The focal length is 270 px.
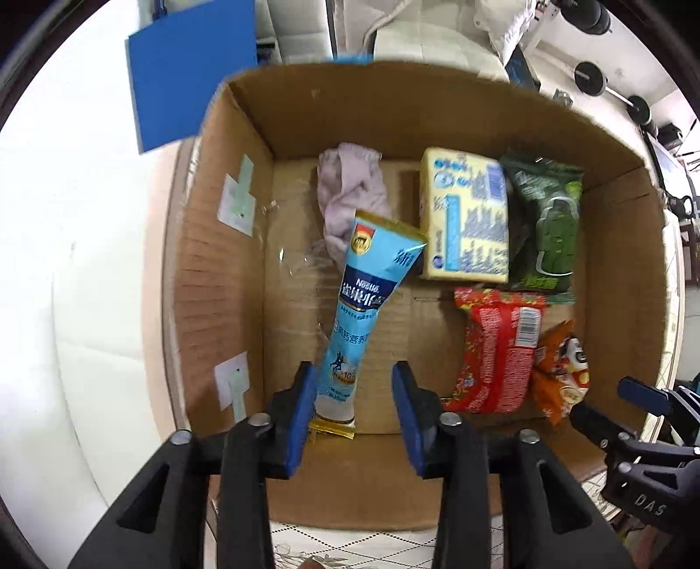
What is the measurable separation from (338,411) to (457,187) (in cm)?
18.1

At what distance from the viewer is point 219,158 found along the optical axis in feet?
0.40

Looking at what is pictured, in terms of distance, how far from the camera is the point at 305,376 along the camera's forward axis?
103 millimetres

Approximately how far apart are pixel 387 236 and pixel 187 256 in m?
0.11

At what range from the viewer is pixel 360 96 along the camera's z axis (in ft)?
0.42

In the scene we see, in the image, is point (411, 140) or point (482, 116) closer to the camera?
point (482, 116)

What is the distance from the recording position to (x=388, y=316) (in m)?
0.21

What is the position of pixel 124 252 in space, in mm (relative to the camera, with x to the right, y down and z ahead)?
(-259, -51, 220)

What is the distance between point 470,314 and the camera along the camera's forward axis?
0.18 meters

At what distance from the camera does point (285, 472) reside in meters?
0.06

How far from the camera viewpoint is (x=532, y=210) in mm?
152

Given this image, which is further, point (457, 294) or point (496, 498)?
point (457, 294)

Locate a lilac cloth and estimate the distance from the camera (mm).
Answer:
(351, 192), 156 mm

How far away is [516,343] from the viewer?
176mm

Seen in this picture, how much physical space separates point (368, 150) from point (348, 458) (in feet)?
0.73

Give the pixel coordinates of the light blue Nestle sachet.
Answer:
(363, 307)

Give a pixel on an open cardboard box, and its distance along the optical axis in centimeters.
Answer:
(209, 272), 13.3 centimeters

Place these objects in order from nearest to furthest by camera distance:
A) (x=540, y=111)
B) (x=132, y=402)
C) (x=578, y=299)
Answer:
1. (x=540, y=111)
2. (x=578, y=299)
3. (x=132, y=402)

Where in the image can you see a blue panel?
(188,65)

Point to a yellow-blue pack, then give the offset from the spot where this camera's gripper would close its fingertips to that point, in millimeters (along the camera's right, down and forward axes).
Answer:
(463, 219), offset (75, -87, 32)

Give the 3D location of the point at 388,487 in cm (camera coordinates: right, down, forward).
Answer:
(2.3, 12.1, 13.8)

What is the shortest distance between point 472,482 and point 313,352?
0.17 meters
